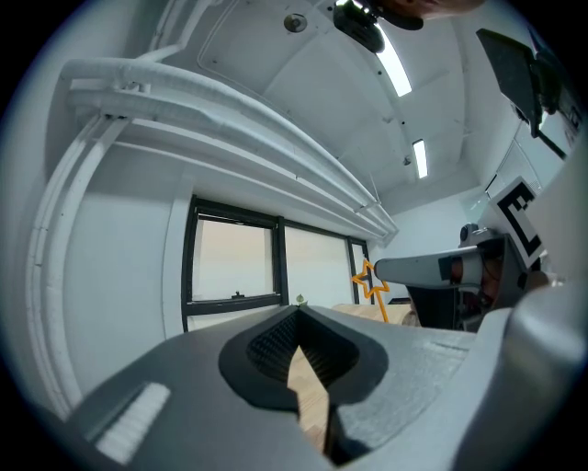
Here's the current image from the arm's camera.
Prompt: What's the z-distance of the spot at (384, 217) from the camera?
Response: The spot at (384, 217) sits about 239.7 cm away.

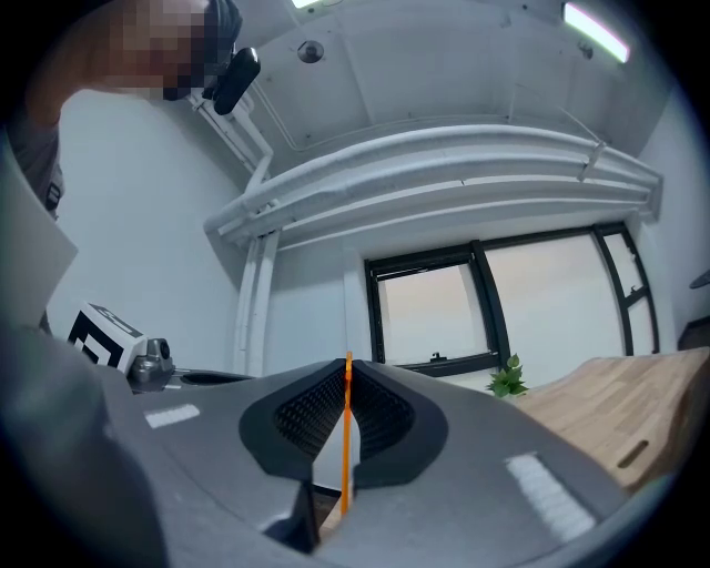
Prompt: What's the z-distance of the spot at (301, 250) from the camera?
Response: The spot at (301, 250) sits about 132.8 cm away.

